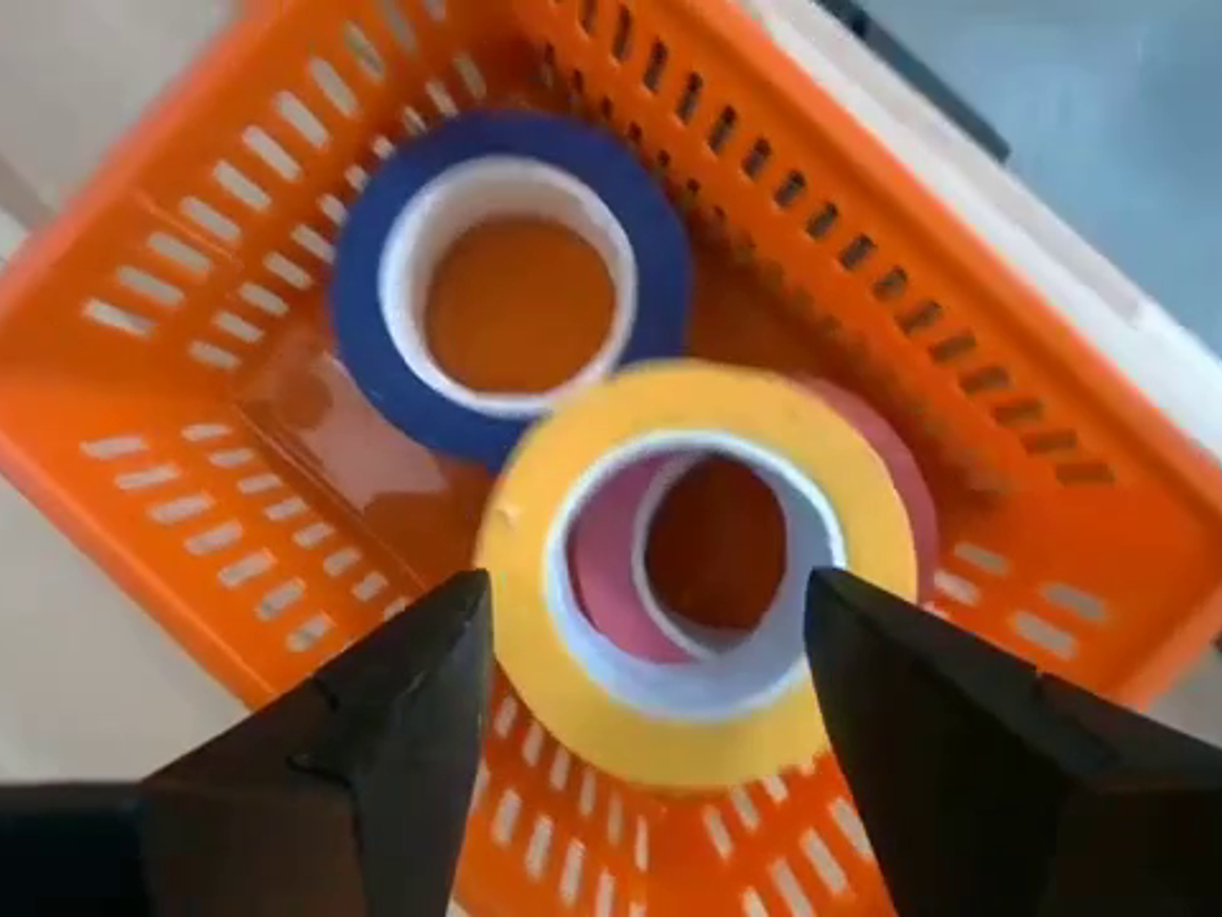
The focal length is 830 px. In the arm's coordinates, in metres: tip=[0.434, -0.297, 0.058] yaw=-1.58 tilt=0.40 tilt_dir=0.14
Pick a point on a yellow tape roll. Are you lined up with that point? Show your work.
Yellow tape roll: at (683, 727)
Where the gripper would land: (662, 579)
Gap right in the image ≈ 0.003 m
Gap up in the image ≈ -0.018 m
Image right, in the arm's axes = (cos(yaw), sin(yaw)) = (cos(-1.58), sin(-1.58)) = (-0.009, -1.000)
Image up, in the arm's axes = (-sin(yaw), cos(yaw)) = (1.000, -0.009)
Move = gap right · image right + gap up · image up = 0.003 · (-0.009, -1.000) + (-0.018) · (1.000, -0.009) = (-0.018, -0.003) m
New position = tip + move = (0.434, -0.297) + (-0.018, -0.003) = (0.416, -0.300) m
Length of the move = √((-0.018)² + (-0.003)²) = 0.018 m
Lined up (within 0.02 m)? 0.018 < 0.02, so yes
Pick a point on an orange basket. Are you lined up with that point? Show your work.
Orange basket: at (146, 385)
Where the gripper would land: (662, 579)
Gap right in the image ≈ -0.089 m
Gap up in the image ≈ 0.032 m
Image right, in the arm's axes = (cos(yaw), sin(yaw)) = (cos(-1.58), sin(-1.58)) = (-0.009, -1.000)
Image up, in the arm's axes = (-sin(yaw), cos(yaw)) = (1.000, -0.009)
Move = gap right · image right + gap up · image up = -0.089 · (-0.009, -1.000) + 0.032 · (1.000, -0.009) = (0.033, 0.089) m
New position = tip + move = (0.434, -0.297) + (0.033, 0.089) = (0.467, -0.208) m
Length of the move = √(0.033² + 0.089²) = 0.095 m
Lined up (within 0.02 m)? 0.095 ≥ 0.02, so no
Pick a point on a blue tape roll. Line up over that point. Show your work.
Blue tape roll: at (462, 431)
Where the gripper would land: (662, 579)
Gap right in the image ≈ -0.034 m
Gap up in the image ≈ 0.025 m
Image right, in the arm's axes = (cos(yaw), sin(yaw)) = (cos(-1.58), sin(-1.58)) = (-0.009, -1.000)
Image up, in the arm's axes = (-sin(yaw), cos(yaw)) = (1.000, -0.009)
Move = gap right · image right + gap up · image up = -0.034 · (-0.009, -1.000) + 0.025 · (1.000, -0.009) = (0.025, 0.034) m
New position = tip + move = (0.434, -0.297) + (0.025, 0.034) = (0.459, -0.263) m
Length of the move = √(0.025² + 0.034²) = 0.042 m
Lined up before the move (within 0.02 m)? 0.042 ≥ 0.02, so no
